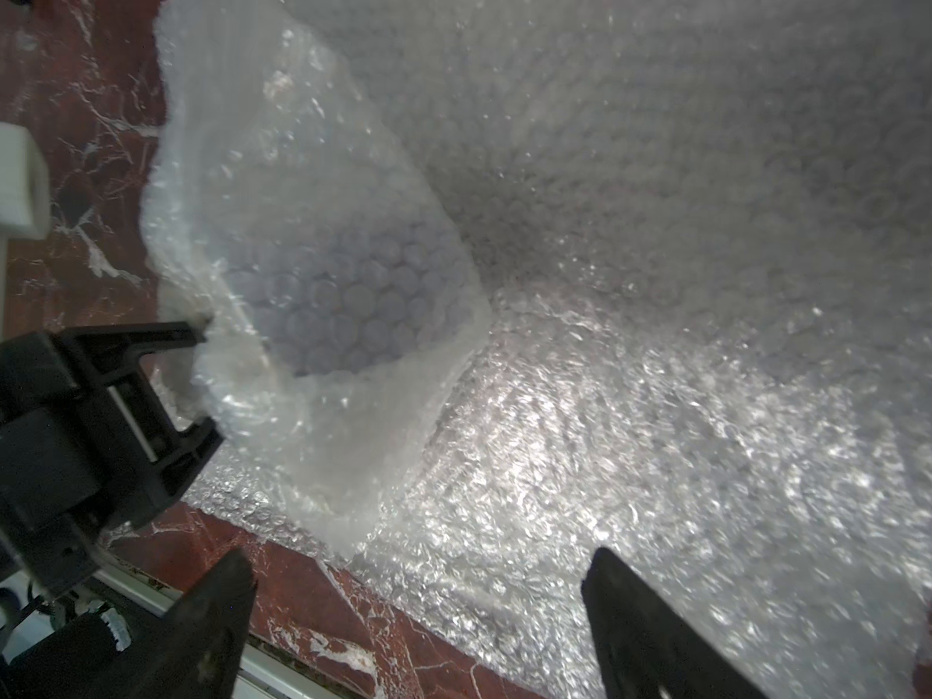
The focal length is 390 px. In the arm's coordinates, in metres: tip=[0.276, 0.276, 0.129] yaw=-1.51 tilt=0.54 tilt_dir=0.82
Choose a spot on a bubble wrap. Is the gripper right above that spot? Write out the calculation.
Bubble wrap: pixel (707, 176)
Spot straight below the gripper: (505, 434)
Error right in the picture ≈ 0.079 m
Error up in the picture ≈ 0.110 m
Picture right, in the arm's axes = (cos(yaw), sin(yaw)) = (cos(-1.51), sin(-1.51)) = (0.061, -0.998)
Picture up, in the arm's axes = (-sin(yaw), cos(yaw)) = (0.998, 0.061)
Move = error right * picture right + error up * picture up = 0.079 * (0.061, -0.998) + 0.110 * (0.998, 0.061) = (0.115, -0.072) m
Goal = tip + move = (0.276, 0.276) + (0.115, -0.072) = (0.391, 0.204) m
Length of the move = sqrt(0.115^2 + (-0.072)^2) = 0.136 m
Lined up (within 0.02 m)? 0.136 >= 0.02, so no
